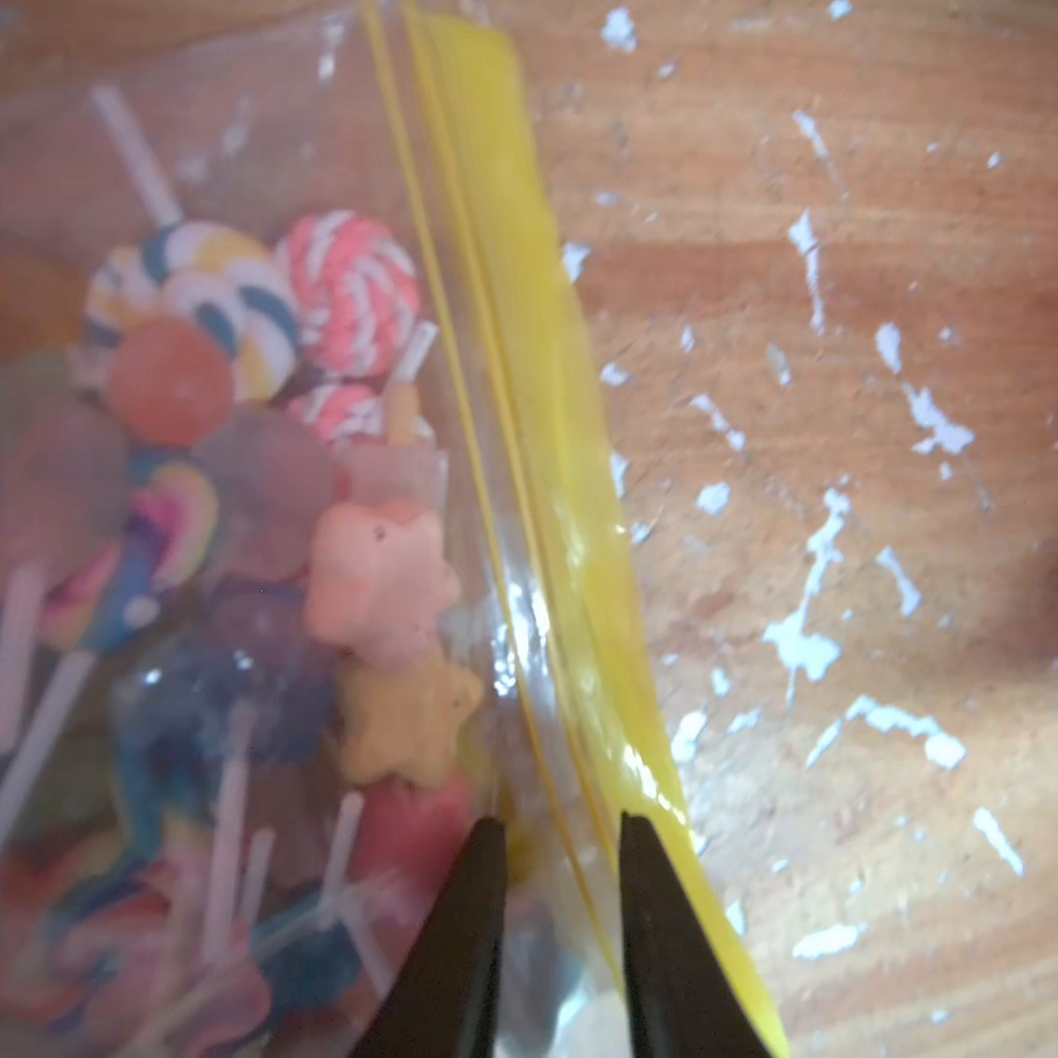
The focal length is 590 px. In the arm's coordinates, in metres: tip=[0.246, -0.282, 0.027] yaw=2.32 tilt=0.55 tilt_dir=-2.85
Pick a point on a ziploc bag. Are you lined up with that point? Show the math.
Ziploc bag: at (168, 597)
Where the gripper would land: (537, 816)
Gap right in the picture ≈ -0.058 m
Gap up in the picture ≈ 0.039 m
Picture right, in the arm's axes = (cos(yaw), sin(yaw)) = (cos(2.32), sin(2.32)) = (-0.681, 0.732)
Picture up, in the arm's axes = (-sin(yaw), cos(yaw)) = (-0.732, -0.681)
Move = gap right × picture right + gap up × picture up = -0.058 × (-0.681, 0.732) + 0.039 × (-0.732, -0.681) = (0.011, -0.069) m
Target = tip + move = (0.246, -0.282) + (0.011, -0.069) = (0.257, -0.351) m
Length of the move = √(0.011² + (-0.069)²) = 0.070 m
Lined up (within 0.02 m)? 0.070 ≥ 0.02, so no
